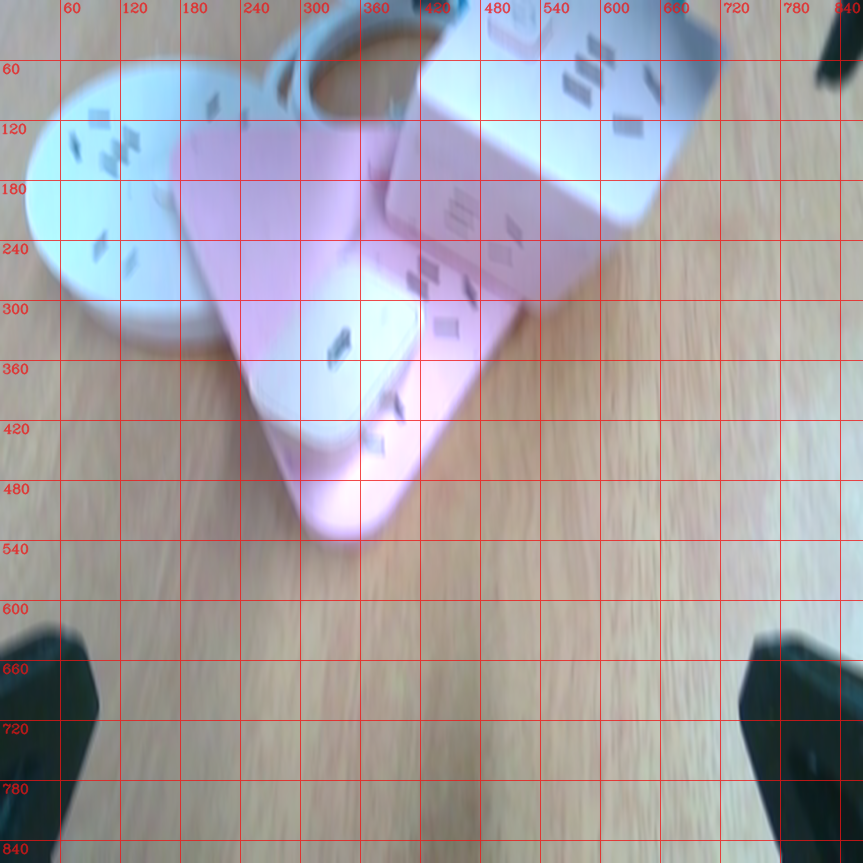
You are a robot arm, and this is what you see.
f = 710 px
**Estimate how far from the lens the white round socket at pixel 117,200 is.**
Around 0.240 meters.

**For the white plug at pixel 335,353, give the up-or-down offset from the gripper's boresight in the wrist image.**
Move 0.018 meters up.

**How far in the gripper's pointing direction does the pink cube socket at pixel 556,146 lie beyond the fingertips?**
0.096 meters.

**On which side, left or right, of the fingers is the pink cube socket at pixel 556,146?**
The pink cube socket at pixel 556,146? right.

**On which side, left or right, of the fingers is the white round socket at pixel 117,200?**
left

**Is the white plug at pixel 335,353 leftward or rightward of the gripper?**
The white plug at pixel 335,353? left.

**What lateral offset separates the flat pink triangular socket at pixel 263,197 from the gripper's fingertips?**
0.049 meters left, roughly.

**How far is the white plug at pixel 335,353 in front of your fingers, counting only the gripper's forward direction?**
Estimated 0.078 meters.

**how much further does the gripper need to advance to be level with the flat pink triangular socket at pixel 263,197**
0.148 meters along the approach axis.

